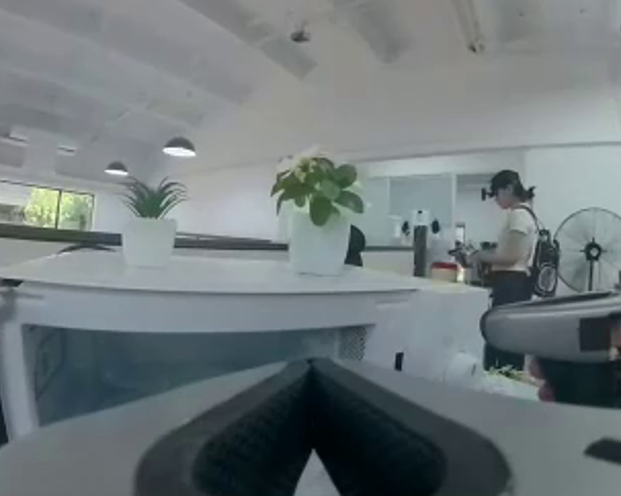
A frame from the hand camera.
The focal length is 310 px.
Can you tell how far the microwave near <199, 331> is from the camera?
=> Maybe 0.21m.
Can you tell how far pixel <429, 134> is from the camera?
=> Maybe 3.46m.
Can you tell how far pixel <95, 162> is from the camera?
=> Maybe 5.05m.
